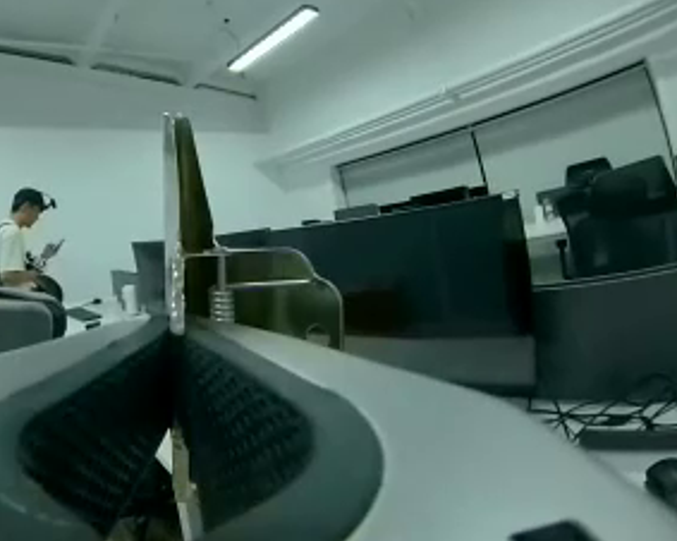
farther from camera (the spot at pixel (350, 51) vs the spot at pixel (58, 51)): the spot at pixel (350, 51)
closest to lens, the spot at pixel (491, 252) or the spot at pixel (360, 34): the spot at pixel (491, 252)
the spot at pixel (415, 56) camera distance: 12.1 feet
far object the spot at pixel (288, 235) vs the spot at pixel (379, 113): the spot at pixel (379, 113)
distance from the spot at pixel (350, 51) to the spot at pixel (58, 51): 11.7 feet
